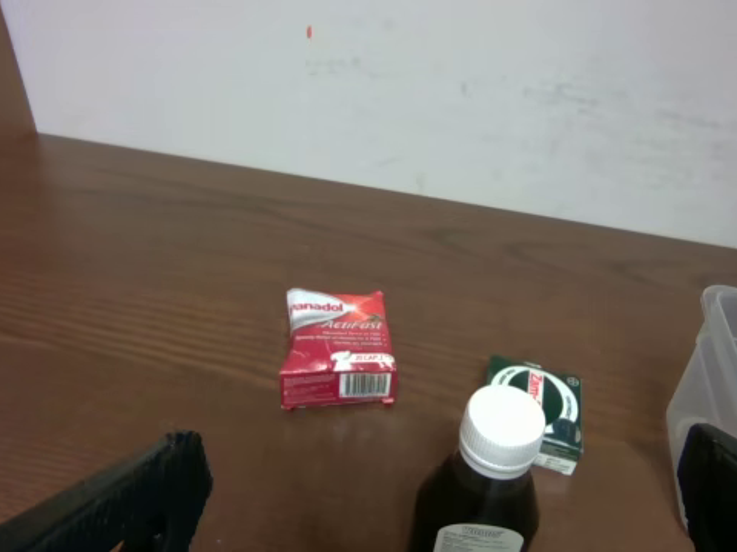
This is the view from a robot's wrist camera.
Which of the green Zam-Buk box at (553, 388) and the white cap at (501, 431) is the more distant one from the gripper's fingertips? green Zam-Buk box
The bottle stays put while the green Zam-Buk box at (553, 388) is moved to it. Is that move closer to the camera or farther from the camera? closer
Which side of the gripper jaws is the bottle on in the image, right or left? right
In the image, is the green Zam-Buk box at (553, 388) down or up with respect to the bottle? up
